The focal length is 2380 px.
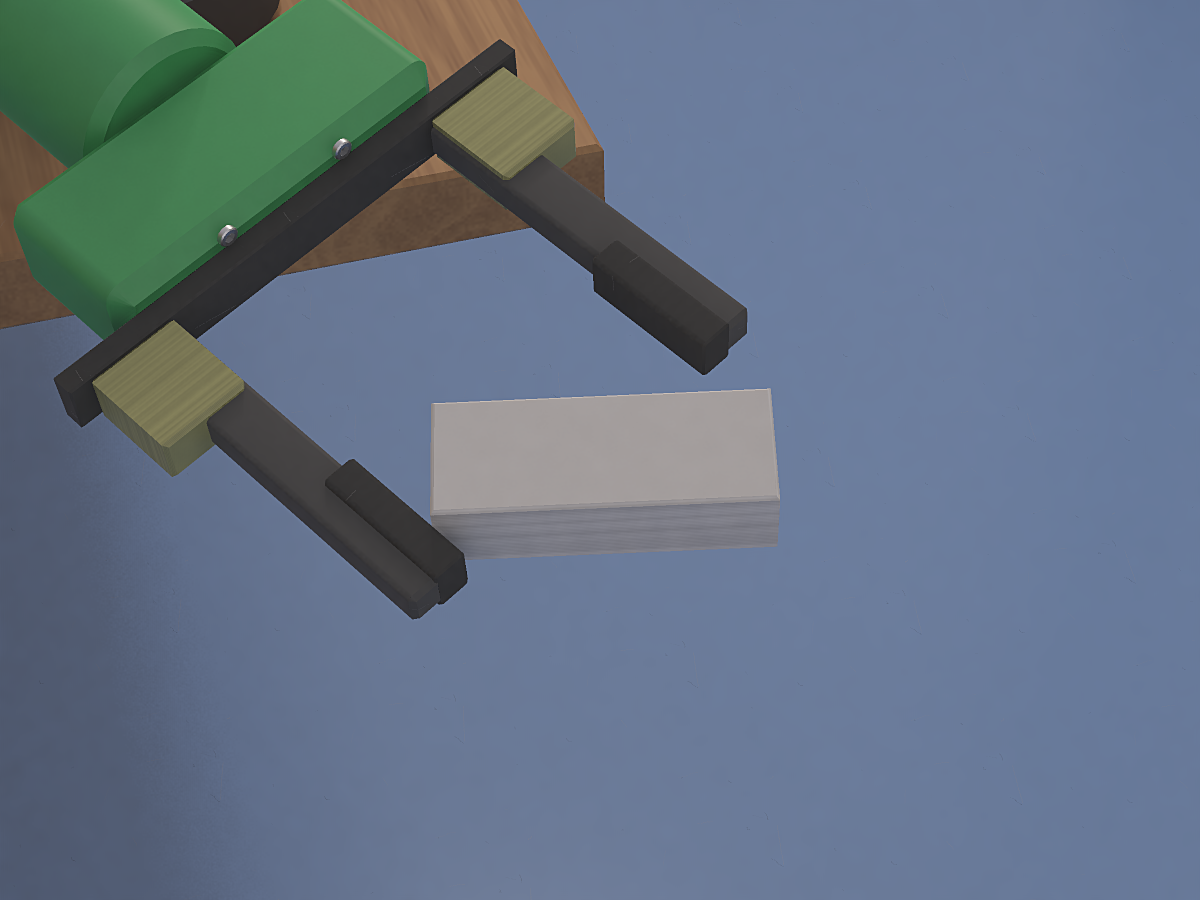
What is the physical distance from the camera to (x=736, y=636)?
5.545ft

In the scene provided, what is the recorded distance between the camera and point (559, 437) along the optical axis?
0.494 metres

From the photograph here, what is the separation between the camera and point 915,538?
1.766m

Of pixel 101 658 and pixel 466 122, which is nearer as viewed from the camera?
pixel 466 122

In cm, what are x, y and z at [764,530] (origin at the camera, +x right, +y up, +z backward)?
(3.4, -1.7, -49.5)

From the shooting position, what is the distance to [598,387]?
1.909 meters

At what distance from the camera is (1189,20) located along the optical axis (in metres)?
2.332

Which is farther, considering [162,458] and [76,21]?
[76,21]

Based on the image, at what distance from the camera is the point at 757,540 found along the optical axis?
49.8cm

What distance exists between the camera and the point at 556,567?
1.748 metres

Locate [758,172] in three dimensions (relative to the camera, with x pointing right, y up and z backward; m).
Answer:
(0.142, 0.249, -2.141)

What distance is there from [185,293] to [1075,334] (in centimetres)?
150.9

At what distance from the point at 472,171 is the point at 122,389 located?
0.316 ft

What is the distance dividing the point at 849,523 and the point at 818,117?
1.846ft

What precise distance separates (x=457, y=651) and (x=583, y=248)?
117.4 cm

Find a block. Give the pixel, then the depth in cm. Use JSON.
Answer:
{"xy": [605, 474], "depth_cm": 48.9}

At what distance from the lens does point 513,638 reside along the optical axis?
1692 millimetres

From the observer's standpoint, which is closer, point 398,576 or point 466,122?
point 398,576
